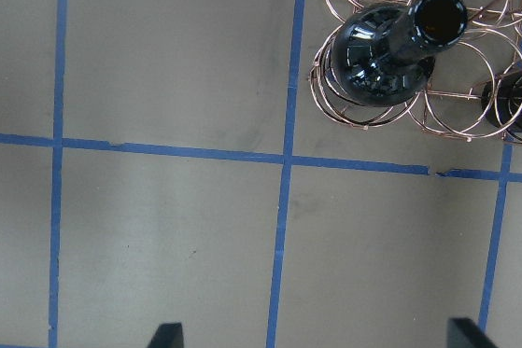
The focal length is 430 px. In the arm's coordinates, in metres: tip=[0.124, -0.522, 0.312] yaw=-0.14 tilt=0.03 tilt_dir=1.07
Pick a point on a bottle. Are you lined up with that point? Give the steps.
Bottle: pixel (383, 51)
Spot straight below the gripper: (289, 206)
Gap right in the image ≈ 0.052 m
Gap up in the image ≈ 0.124 m
Image right, in the arm's axes = (cos(yaw), sin(yaw)) = (cos(-0.14), sin(-0.14)) = (0.990, -0.140)
Image up, in the arm's axes = (-sin(yaw), cos(yaw)) = (0.140, 0.990)
Move = gap right × image right + gap up × image up = 0.052 × (0.990, -0.140) + 0.124 × (0.140, 0.990) = (0.069, 0.115) m
Goal = tip + move = (0.124, -0.522) + (0.069, 0.115) = (0.193, -0.407) m
Length of the move = √(0.069² + 0.115²) = 0.134 m
Lined up (within 0.02 m)? 0.134 ≥ 0.02, so no
